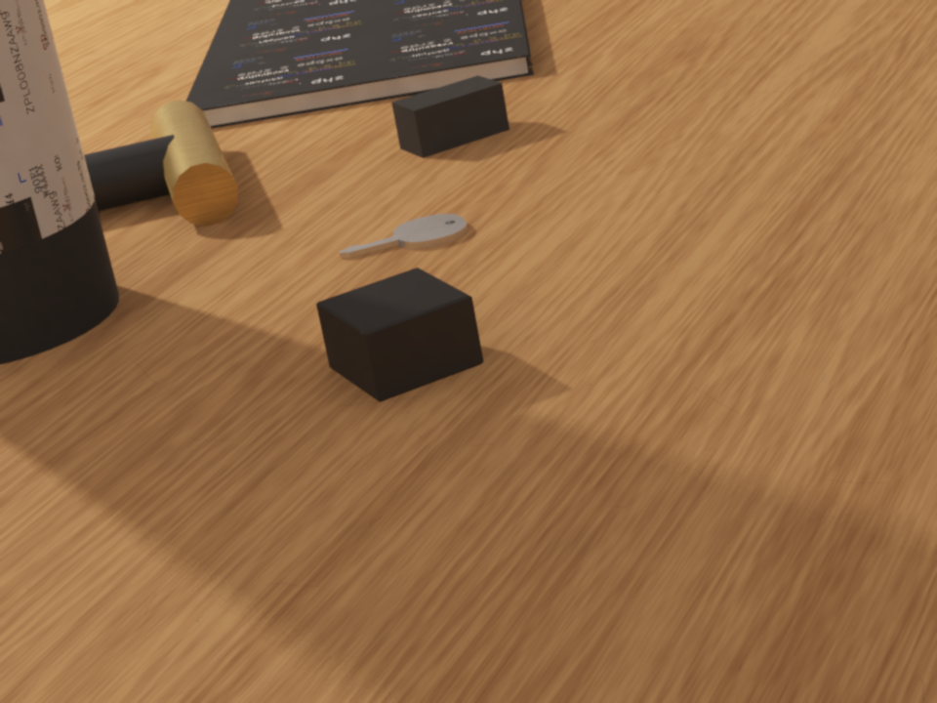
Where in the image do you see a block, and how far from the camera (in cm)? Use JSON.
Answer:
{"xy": [450, 116], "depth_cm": 83.2}

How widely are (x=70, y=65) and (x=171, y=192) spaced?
1.115 feet

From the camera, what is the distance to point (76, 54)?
1.129 meters

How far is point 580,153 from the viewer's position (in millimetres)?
801

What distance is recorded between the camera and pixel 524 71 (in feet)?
3.032

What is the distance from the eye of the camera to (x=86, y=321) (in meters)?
0.705

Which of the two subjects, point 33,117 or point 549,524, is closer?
point 549,524

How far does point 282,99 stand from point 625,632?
1.703 feet

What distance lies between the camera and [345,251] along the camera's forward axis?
0.731 metres

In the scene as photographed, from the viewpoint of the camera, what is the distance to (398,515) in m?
0.535

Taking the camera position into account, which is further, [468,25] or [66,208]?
[468,25]

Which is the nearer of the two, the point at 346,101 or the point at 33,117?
the point at 33,117

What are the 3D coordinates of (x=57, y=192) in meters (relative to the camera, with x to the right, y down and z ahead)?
(-0.146, -0.056, 0.687)

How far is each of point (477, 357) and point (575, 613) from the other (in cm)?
16.0

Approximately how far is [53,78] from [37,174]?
3.5cm

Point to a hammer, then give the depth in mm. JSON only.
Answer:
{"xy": [168, 168], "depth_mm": 810}

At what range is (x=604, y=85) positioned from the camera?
88.7 centimetres

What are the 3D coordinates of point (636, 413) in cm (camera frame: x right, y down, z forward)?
(4.9, 1.8, 56.8)

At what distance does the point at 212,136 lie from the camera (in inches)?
33.17
